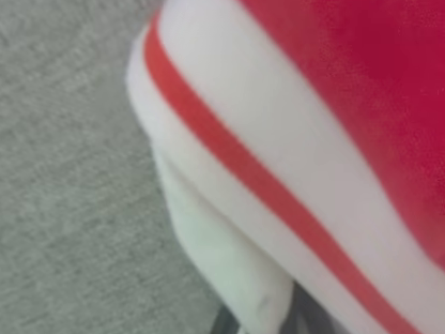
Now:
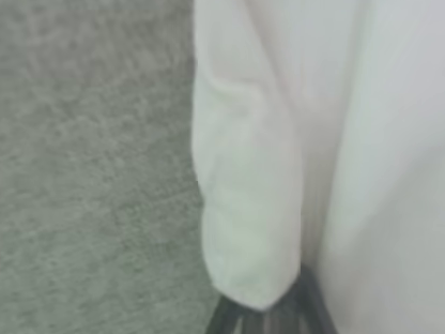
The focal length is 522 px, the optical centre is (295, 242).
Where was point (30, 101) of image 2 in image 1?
out of view
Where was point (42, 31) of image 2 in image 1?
out of view
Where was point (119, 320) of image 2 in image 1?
out of view
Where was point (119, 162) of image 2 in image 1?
out of view
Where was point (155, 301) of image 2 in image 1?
out of view
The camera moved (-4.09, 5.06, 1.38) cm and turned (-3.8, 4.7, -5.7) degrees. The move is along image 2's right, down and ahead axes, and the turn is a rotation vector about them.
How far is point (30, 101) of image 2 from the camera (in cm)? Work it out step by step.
Match in image 1: out of view, so can't triangulate
Depth by eye ≈ 10.1 cm
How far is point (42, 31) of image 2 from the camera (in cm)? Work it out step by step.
Match in image 1: out of view, so can't triangulate
Depth by eye ≈ 9.7 cm
